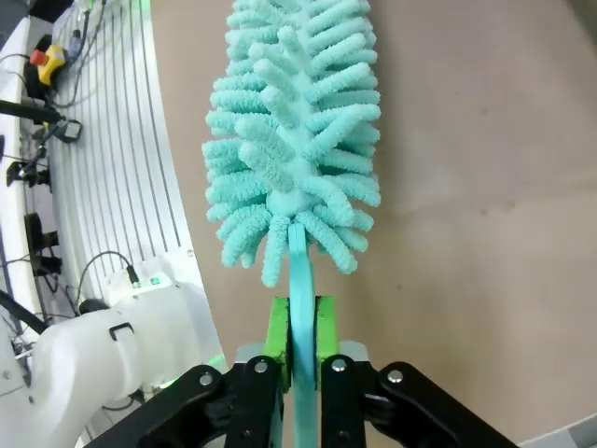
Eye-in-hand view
- Need the farther of the fluffy turquoise chenille duster seen at (294, 121) and the spot at pixel (444, 152) from the camera.
- the spot at pixel (444, 152)
- What distance is the spot at pixel (216, 195) from the camera at?
- approx. 129 mm
- How far is the spot at pixel (556, 351) from me, looking through this camera?
- approx. 219 mm
- does the camera sit more than 50 mm from the spot at pixel (302, 60)
Return a boolean.
- true
- Give an estimate of the distance between the fluffy turquoise chenille duster seen at (294, 121) and the spot at pixel (556, 351).
- approx. 285 mm
- distance from camera to the spot at pixel (569, 208)?
- approx. 215 mm
- For this image, is the camera closer to the spot at pixel (45, 189) or not, when compared with the spot at pixel (193, 331)? Return a boolean.
- false
- need distance the spot at pixel (193, 331) to the spot at pixel (45, 189)
- approx. 550 mm
